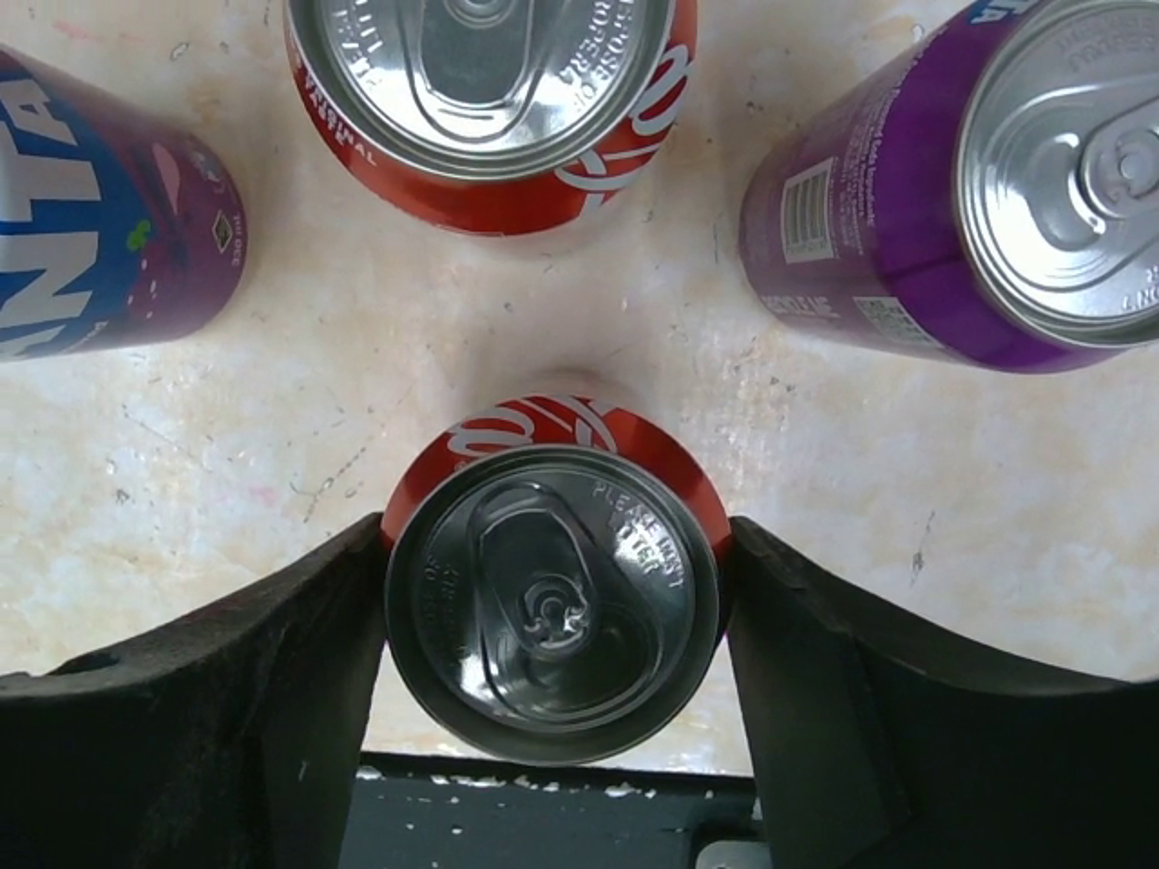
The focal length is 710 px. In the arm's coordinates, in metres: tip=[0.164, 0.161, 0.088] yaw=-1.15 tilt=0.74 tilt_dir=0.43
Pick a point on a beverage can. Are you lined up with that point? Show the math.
Beverage can: pixel (556, 534)
Spot straight below the gripper: (561, 536)
Gap right in the image ≈ 0.001 m
Gap up in the image ≈ 0.009 m
Image right, in the arm's axes = (cos(yaw), sin(yaw)) = (cos(-1.15), sin(-1.15)) = (0.408, -0.913)
Image up, in the arm's axes = (-sin(yaw), cos(yaw)) = (0.913, 0.408)
Move = gap right * image right + gap up * image up = 0.001 * (0.408, -0.913) + 0.009 * (0.913, 0.408) = (0.009, 0.003) m
Goal = tip + move = (0.164, 0.161) + (0.009, 0.003) = (0.173, 0.164) m
Length of the move = sqrt(0.009^2 + 0.003^2) = 0.009 m
Lined up (within 0.02 m)? 0.009 < 0.02, so yes
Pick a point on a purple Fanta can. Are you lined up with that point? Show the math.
Purple Fanta can: pixel (964, 212)
Spot straight below the gripper: (561, 536)
Gap right in the image ≈ 0.061 m
Gap up in the image ≈ 0.060 m
Image right, in the arm's axes = (cos(yaw), sin(yaw)) = (cos(-1.15), sin(-1.15)) = (0.408, -0.913)
Image up, in the arm's axes = (-sin(yaw), cos(yaw)) = (0.913, 0.408)
Move = gap right * image right + gap up * image up = 0.061 * (0.408, -0.913) + 0.060 * (0.913, 0.408) = (0.080, -0.031) m
Goal = tip + move = (0.164, 0.161) + (0.080, -0.031) = (0.244, 0.130) m
Length of the move = sqrt(0.080^2 + (-0.031)^2) = 0.086 m
Lined up (within 0.02 m)? 0.086 >= 0.02, so no
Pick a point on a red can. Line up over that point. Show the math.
Red can: pixel (493, 116)
Spot straight below the gripper: (561, 536)
Gap right in the image ≈ -0.008 m
Gap up in the image ≈ 0.072 m
Image right, in the arm's axes = (cos(yaw), sin(yaw)) = (cos(-1.15), sin(-1.15)) = (0.408, -0.913)
Image up, in the arm's axes = (-sin(yaw), cos(yaw)) = (0.913, 0.408)
Move = gap right * image right + gap up * image up = -0.008 * (0.408, -0.913) + 0.072 * (0.913, 0.408) = (0.062, 0.037) m
Goal = tip + move = (0.164, 0.161) + (0.062, 0.037) = (0.226, 0.198) m
Length of the move = sqrt(0.062^2 + 0.037^2) = 0.072 m
Already lined up (within 0.02 m)? 0.072 >= 0.02, so no
